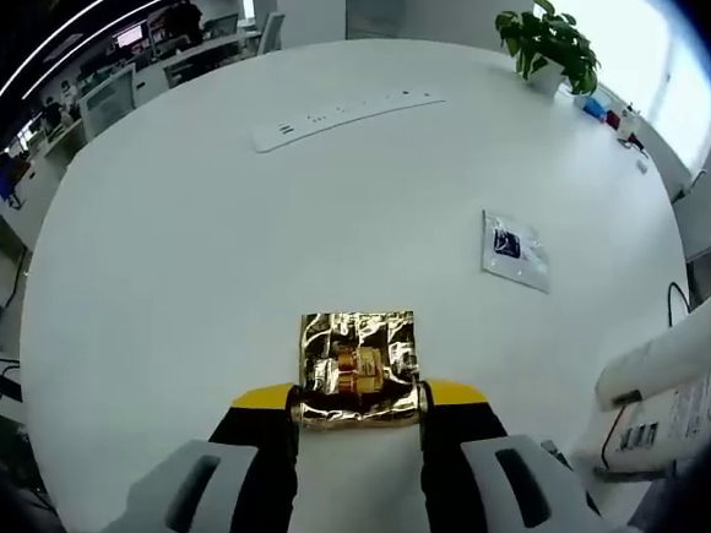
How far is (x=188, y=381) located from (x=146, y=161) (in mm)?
316

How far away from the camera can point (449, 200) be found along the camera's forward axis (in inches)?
7.92

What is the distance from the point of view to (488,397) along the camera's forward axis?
122 mm

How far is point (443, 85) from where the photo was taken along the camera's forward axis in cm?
37.2

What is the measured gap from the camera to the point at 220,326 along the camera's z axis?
143 millimetres

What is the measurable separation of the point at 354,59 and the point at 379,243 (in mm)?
538

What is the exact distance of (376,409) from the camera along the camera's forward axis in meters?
0.103

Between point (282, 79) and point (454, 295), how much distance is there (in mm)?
471

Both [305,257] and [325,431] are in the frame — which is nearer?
[325,431]

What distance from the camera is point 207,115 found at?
305 millimetres

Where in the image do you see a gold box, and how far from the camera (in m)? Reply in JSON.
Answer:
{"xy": [357, 366], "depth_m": 0.115}

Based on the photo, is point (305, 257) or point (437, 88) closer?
point (305, 257)

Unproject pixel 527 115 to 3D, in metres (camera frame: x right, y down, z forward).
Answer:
(0.325, -0.281, 0.344)

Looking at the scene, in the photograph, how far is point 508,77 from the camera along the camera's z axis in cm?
51.9

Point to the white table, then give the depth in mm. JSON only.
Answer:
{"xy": [197, 254], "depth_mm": 170}

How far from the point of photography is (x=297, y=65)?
1.419 ft

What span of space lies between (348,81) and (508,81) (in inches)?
19.78

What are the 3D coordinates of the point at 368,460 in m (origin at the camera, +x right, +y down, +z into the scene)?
(0.007, 0.100, 0.107)

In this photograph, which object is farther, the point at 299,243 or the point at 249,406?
the point at 299,243
